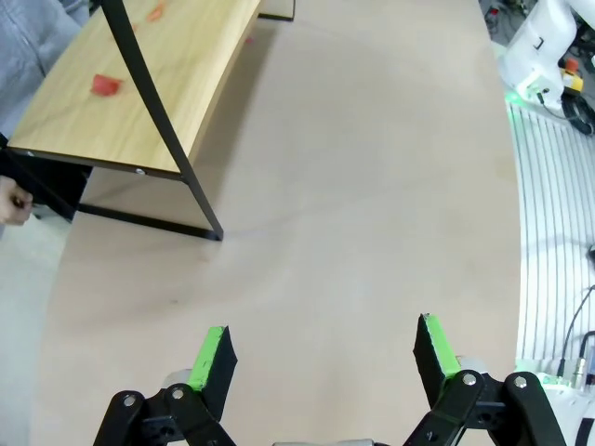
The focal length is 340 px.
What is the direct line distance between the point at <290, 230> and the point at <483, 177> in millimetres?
Straight line: 288 mm.
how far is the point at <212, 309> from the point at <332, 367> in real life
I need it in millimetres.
approx 143 mm
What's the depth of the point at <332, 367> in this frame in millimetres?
About 338 mm from the camera.
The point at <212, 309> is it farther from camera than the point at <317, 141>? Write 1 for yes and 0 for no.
0
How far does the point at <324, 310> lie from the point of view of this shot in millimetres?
About 358 mm.
